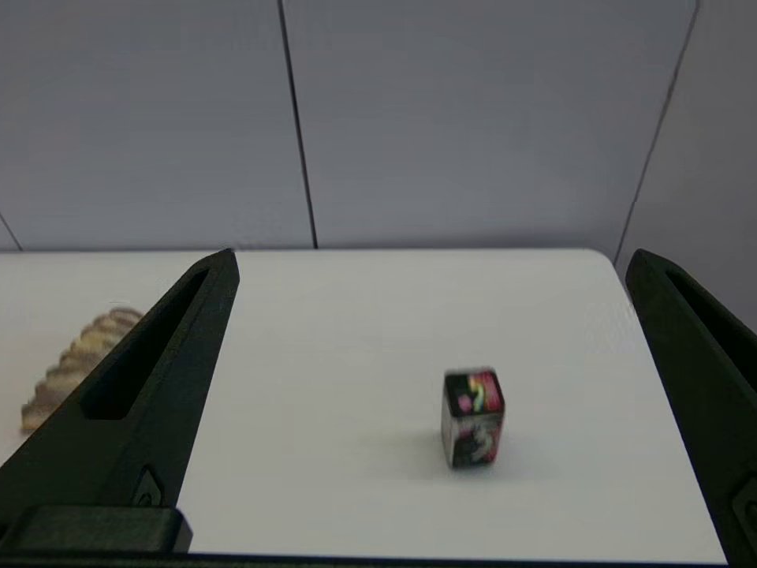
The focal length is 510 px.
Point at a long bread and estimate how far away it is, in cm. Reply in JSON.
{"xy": [75, 364], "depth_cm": 46.5}
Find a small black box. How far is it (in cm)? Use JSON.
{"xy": [473, 416], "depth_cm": 37.1}
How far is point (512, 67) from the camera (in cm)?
52.3
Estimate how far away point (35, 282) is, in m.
0.63
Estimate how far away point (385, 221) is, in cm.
64.2
